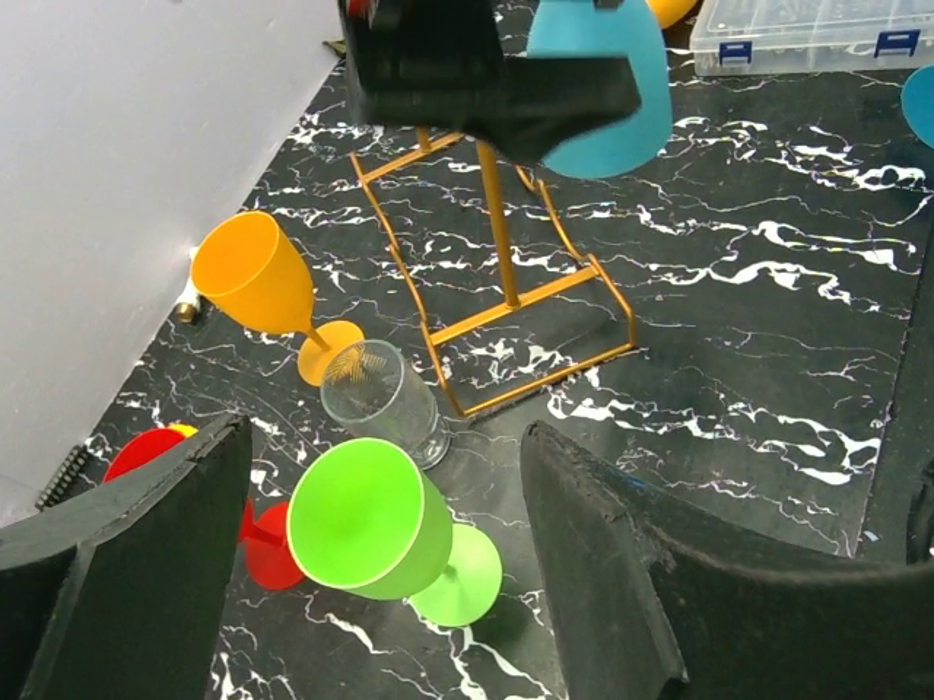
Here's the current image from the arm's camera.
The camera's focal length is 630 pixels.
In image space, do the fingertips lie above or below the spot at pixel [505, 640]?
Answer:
above
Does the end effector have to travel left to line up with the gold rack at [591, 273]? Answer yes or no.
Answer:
no
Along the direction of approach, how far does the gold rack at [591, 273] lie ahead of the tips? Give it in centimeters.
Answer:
30.0
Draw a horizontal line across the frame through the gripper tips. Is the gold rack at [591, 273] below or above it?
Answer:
above
